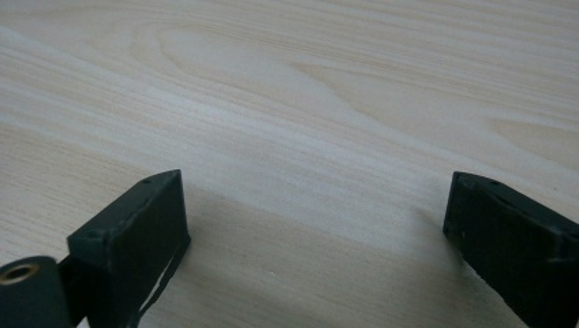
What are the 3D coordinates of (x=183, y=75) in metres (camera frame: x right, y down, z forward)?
(-0.048, -0.040, 0.134)

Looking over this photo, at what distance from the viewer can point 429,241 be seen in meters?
0.099

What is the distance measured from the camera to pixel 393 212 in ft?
0.341

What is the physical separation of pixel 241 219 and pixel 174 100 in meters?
0.062

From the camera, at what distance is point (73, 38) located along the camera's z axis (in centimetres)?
14.6

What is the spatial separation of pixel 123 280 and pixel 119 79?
10.8cm

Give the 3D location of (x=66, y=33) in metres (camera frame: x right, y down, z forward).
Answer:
(-0.112, -0.066, 0.148)

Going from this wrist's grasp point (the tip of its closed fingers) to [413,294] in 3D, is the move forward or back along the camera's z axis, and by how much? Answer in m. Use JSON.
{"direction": "back", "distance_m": 0.021}

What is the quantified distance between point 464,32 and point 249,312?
0.163 meters

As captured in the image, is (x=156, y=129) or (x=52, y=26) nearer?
(x=156, y=129)

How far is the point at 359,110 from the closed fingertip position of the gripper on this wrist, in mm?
40

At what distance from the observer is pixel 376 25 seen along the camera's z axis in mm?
152

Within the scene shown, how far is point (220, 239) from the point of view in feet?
0.324

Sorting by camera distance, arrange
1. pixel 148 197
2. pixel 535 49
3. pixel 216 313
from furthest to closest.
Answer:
pixel 535 49, pixel 216 313, pixel 148 197

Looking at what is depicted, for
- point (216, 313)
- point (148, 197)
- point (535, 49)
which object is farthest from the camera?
point (535, 49)

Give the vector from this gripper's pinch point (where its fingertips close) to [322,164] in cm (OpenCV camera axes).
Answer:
(0.4, -0.8, 0.0)

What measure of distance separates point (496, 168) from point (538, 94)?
0.048 meters

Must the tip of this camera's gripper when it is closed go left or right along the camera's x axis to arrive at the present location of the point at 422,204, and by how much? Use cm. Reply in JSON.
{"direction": "right", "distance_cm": 3.9}

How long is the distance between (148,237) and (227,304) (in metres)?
0.039

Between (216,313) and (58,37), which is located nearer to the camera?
(216,313)

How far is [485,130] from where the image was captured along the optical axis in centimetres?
12.1

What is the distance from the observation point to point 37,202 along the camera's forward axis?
105mm

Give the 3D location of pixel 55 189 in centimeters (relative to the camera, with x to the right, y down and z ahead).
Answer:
(-8.5, 0.9, 10.8)

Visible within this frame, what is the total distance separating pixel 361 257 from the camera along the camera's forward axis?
0.096m

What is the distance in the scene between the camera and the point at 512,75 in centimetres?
13.5

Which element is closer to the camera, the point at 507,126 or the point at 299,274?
the point at 299,274

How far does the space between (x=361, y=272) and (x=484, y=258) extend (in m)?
0.035
